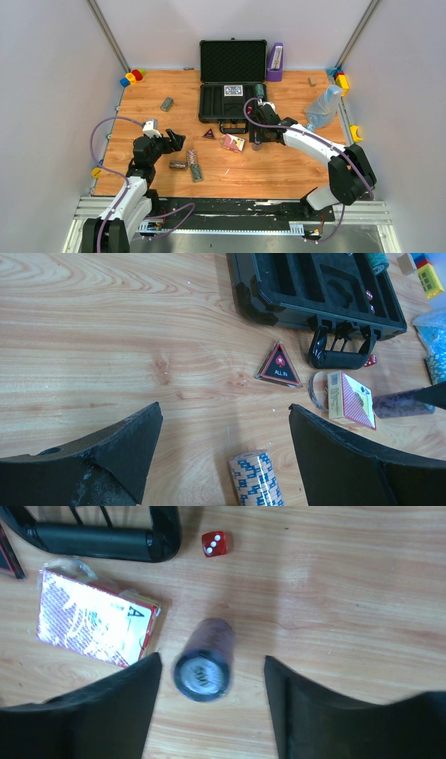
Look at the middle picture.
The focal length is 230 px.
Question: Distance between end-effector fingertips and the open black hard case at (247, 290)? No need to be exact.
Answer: 0.17 meters.

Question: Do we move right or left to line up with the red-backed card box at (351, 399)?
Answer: Right.

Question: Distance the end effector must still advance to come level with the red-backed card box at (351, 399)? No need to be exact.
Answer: 0.09 meters.

